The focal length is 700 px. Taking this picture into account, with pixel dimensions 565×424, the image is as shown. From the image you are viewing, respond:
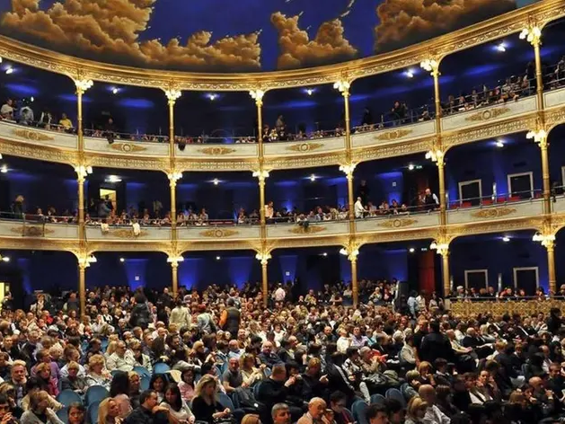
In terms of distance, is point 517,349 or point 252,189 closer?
point 517,349

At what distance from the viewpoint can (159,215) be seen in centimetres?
3478

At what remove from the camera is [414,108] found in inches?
1344

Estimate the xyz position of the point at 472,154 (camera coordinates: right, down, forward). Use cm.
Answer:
(857, -257, 3190)

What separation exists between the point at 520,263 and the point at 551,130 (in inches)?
235

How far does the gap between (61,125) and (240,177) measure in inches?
376

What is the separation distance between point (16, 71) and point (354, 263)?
1693 cm

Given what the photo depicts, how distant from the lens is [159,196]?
3605cm

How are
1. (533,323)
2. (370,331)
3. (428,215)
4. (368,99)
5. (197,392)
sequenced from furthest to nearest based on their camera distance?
(368,99), (428,215), (533,323), (370,331), (197,392)

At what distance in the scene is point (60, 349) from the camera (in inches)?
477

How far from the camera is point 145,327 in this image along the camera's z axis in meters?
18.6

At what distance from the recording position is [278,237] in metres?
32.8

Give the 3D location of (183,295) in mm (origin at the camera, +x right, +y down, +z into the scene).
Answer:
(-4434, 3770, 31041)

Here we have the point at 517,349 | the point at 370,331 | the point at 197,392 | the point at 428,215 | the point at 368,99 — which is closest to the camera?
the point at 197,392

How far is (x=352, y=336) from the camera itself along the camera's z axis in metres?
16.1

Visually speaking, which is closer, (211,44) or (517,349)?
(517,349)

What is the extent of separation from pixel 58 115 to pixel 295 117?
12.1 metres

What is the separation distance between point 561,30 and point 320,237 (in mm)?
13133

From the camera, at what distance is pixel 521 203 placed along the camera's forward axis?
89.6 feet

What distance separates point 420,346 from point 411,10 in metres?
22.0

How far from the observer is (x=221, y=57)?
34.3m

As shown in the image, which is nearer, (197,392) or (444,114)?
(197,392)

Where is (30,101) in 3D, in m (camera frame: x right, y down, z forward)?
(-11.71, -5.17, 31.85)
